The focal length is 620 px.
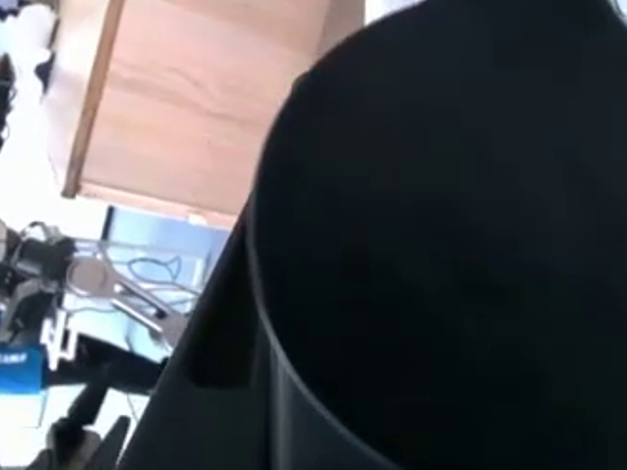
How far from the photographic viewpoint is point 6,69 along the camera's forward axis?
4.263ft

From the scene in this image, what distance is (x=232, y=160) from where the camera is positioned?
803 millimetres

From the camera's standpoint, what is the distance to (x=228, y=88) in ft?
2.533

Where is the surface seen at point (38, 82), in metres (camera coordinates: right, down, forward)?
(-0.563, -0.315, 1.287)

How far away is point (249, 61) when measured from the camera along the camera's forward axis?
30.40 inches

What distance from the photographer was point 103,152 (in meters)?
0.736

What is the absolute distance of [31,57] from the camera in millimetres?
1296

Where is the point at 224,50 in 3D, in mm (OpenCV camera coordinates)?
(-107, -226, 756)

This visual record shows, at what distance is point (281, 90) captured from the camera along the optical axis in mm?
797

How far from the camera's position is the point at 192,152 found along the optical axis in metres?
0.781

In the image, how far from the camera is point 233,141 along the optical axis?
79.7cm

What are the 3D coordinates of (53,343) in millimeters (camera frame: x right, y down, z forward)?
(-828, 348, 2017)
